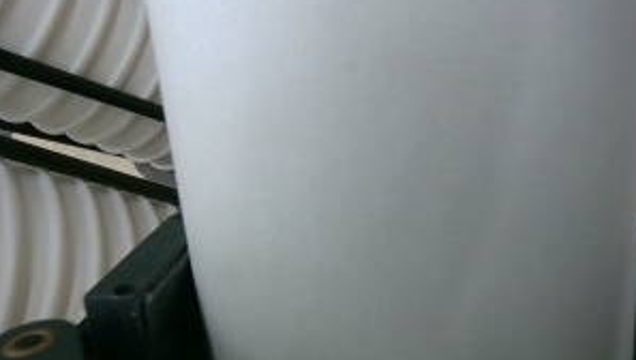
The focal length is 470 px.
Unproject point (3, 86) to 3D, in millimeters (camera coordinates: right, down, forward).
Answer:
(-105, -31, 168)

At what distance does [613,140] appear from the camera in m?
0.05

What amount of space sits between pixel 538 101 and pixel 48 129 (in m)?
0.20

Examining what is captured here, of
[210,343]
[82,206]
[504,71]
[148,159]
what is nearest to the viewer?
[504,71]

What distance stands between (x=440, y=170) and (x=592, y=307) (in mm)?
27

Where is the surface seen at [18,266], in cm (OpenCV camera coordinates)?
(-8.3, 2.4, 13.8)

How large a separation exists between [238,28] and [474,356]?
4.6 cm

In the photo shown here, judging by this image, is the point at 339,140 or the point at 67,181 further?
the point at 67,181

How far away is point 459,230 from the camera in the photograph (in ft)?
0.17

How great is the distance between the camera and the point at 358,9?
47mm

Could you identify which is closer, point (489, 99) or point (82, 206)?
point (489, 99)

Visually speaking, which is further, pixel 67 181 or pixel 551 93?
pixel 67 181

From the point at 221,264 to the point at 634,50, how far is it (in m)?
0.06

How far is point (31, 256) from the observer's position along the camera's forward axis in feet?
0.47

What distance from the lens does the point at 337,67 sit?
1.92 inches

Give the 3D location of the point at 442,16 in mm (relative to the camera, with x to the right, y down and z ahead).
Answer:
(13, -16, 46)

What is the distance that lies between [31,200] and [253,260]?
0.12 m

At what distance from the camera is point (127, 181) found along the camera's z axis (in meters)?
0.18

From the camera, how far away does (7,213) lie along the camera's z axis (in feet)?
0.46

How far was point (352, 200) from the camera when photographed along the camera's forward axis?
0.05 m

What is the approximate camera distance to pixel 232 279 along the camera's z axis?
0.201ft

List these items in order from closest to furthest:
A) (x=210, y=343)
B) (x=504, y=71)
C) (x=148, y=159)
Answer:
(x=504, y=71)
(x=210, y=343)
(x=148, y=159)

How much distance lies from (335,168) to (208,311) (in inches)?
1.21
